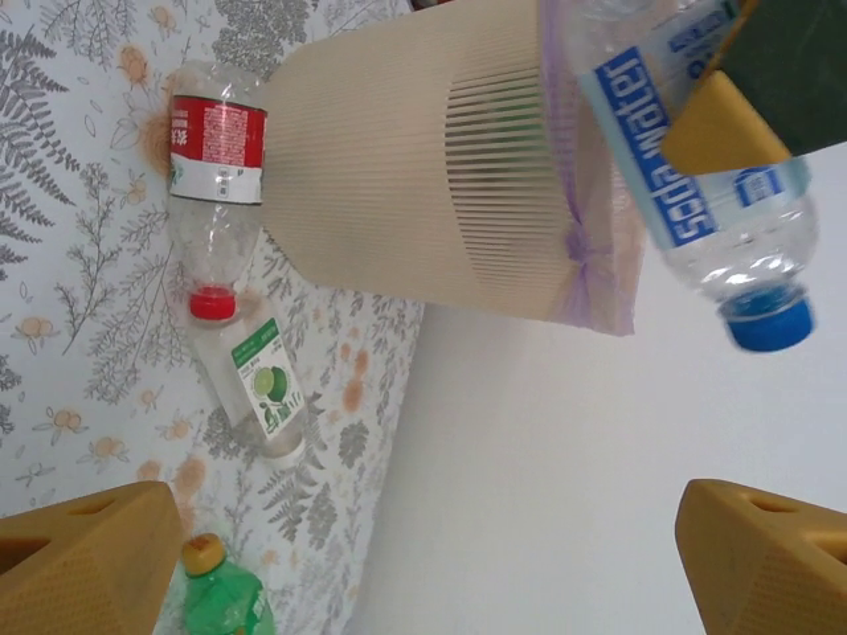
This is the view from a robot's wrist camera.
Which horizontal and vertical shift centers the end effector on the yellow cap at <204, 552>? Left: 0.172 m and down: 0.271 m
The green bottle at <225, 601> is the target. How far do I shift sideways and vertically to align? Left: 0.157 m and down: 0.309 m
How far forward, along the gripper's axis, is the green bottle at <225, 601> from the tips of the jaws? 0.197 m
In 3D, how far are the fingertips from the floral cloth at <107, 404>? 0.336 m
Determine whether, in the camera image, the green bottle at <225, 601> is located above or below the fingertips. Below
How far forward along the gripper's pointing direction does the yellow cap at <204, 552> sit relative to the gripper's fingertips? 0.211 m
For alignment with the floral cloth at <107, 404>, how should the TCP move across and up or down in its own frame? Left: 0.215 m and down: 0.136 m
